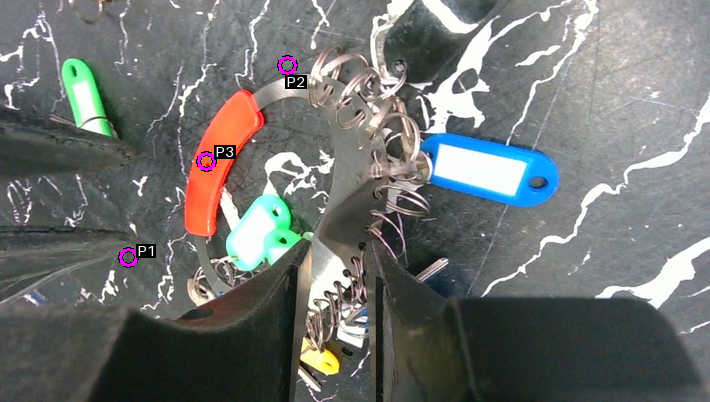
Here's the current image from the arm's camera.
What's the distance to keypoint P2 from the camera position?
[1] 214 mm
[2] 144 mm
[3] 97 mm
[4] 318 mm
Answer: [2]
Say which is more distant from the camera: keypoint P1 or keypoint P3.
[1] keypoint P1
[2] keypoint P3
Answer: [1]
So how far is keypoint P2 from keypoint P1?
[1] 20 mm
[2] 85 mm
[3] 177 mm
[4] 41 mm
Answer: [3]
